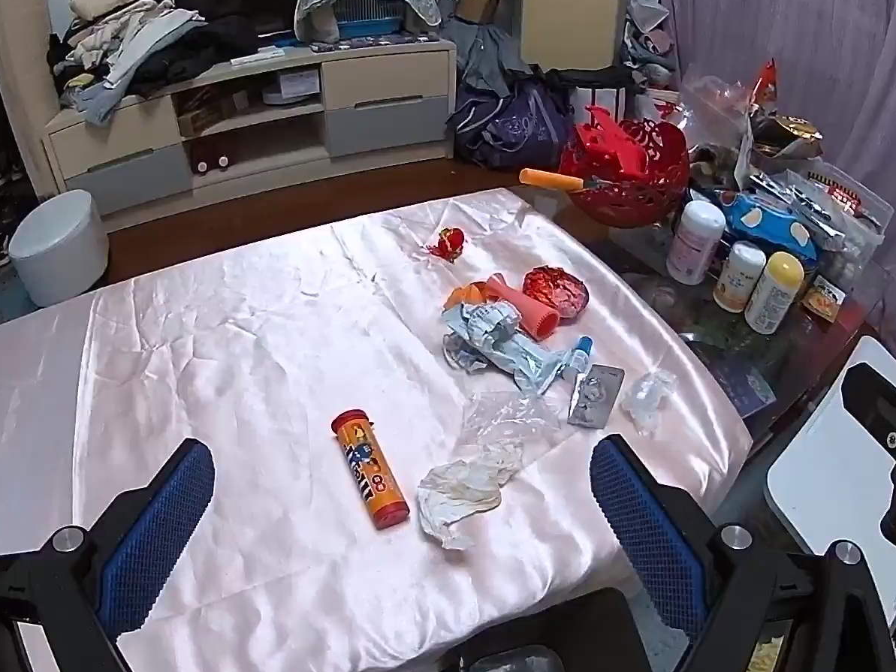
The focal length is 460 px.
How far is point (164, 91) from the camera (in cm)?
121.4
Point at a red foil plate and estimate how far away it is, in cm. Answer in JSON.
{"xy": [555, 293], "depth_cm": 47.7}
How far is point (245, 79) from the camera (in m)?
1.458
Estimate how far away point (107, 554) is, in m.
0.060
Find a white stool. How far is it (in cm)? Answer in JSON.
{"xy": [58, 260], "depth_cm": 100.5}
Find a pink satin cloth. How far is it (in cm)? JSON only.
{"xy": [224, 367], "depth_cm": 44.9}
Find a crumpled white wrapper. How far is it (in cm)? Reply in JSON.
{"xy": [463, 489], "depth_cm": 33.6}
